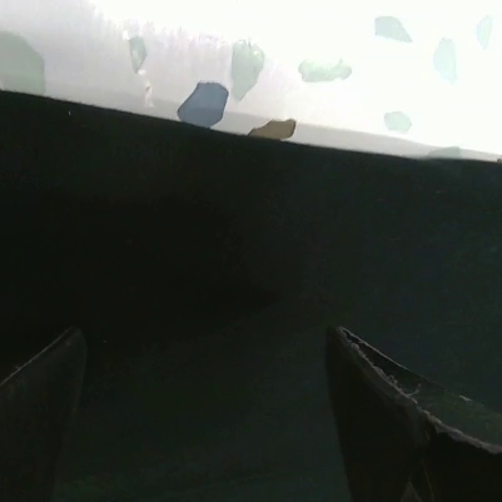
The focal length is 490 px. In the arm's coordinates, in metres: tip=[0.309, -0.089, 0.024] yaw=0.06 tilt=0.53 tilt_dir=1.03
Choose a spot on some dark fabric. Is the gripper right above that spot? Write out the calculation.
Dark fabric: pixel (0, 217)
Where the gripper would land: (191, 314)
Offset right in the picture ≈ -0.052 m
Offset up in the picture ≈ 0.039 m
Picture right, in the arm's axes = (cos(yaw), sin(yaw)) = (cos(0.06), sin(0.06)) = (0.998, 0.060)
Picture up, in the arm's axes = (-sin(yaw), cos(yaw)) = (-0.060, 0.998)
Move = offset right × picture right + offset up × picture up = -0.052 × (0.998, 0.060) + 0.039 × (-0.060, 0.998) = (-0.054, 0.036) m
New position = tip + move = (0.309, -0.089) + (-0.054, 0.036) = (0.255, -0.053) m
Length of the move = √((-0.054)² + 0.036²) = 0.065 m
Lined up (within 0.02 m)? 0.065 ≥ 0.02, so no
